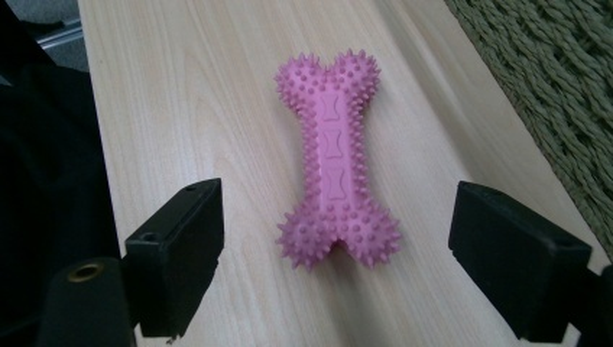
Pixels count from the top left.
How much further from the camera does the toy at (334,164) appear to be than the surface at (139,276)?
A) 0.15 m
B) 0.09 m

B)

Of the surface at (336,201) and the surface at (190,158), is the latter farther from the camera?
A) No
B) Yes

B)

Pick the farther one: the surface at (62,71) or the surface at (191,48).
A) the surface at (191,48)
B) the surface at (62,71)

B)

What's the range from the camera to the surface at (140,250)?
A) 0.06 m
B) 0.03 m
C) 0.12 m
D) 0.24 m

A)

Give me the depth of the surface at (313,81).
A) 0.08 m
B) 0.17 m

B)

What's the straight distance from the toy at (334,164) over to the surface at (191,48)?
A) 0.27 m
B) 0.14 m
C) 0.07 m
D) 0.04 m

B)

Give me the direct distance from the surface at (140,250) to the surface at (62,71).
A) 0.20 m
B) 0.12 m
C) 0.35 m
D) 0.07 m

C)

